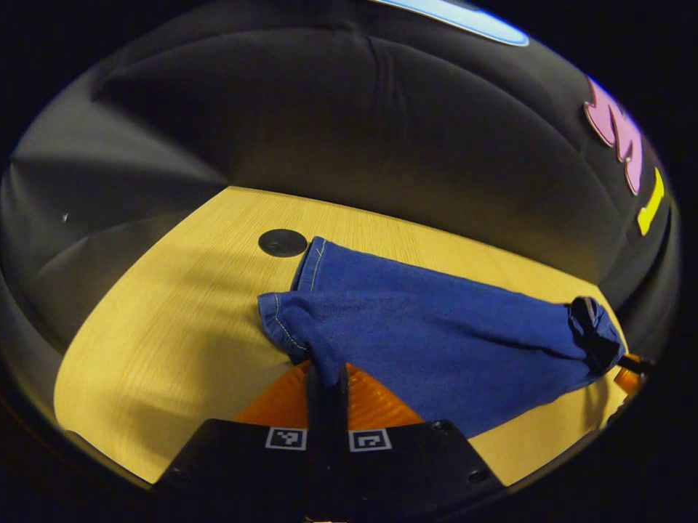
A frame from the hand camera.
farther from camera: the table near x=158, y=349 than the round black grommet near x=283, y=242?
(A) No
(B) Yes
A
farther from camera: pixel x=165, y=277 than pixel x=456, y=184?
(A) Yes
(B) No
B
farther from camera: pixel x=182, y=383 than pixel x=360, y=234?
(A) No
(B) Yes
A
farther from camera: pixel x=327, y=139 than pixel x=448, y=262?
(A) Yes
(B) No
B
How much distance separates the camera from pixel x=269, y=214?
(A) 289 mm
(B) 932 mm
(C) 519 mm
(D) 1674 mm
A
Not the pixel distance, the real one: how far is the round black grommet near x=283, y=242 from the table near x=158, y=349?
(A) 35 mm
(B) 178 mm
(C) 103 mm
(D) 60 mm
B
